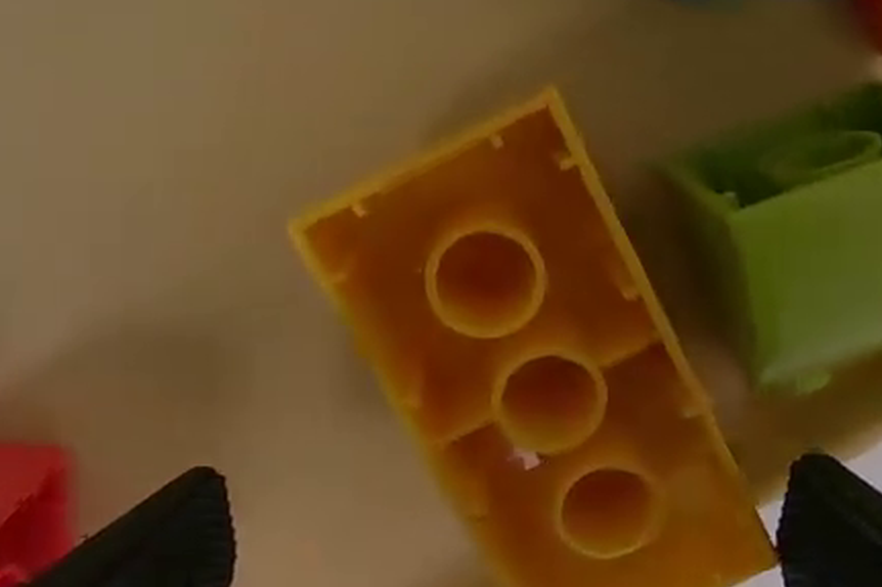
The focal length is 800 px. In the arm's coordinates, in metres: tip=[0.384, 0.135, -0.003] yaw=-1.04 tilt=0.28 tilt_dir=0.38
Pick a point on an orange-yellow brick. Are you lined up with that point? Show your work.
Orange-yellow brick: at (483, 273)
Spot straight below the gripper: (501, 497)
Offset right in the picture ≈ -0.001 m
Offset up in the picture ≈ 0.028 m
Picture right, in the arm's axes = (cos(yaw), sin(yaw)) = (cos(-1.04), sin(-1.04)) = (0.506, -0.862)
Picture up, in the arm's axes = (-sin(yaw), cos(yaw)) = (0.862, 0.506)
Move = offset right × picture right + offset up × picture up = -0.001 × (0.506, -0.862) + 0.028 × (0.862, 0.506) = (0.024, 0.015) m
Target = tip + move = (0.384, 0.135) + (0.024, 0.015) = (0.408, 0.150) m
Distance to move = √(0.024² + 0.015²) = 0.028 m
Lined up (within 0.02 m)? 0.028 ≥ 0.02, so no
